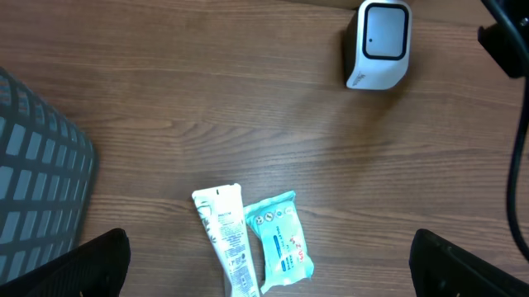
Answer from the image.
The left/right displacement of the grey plastic basket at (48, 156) relative to the tool tip is 8.6 in to the left.
The teal packet is located 11.8 in from the end effector's fingertips.
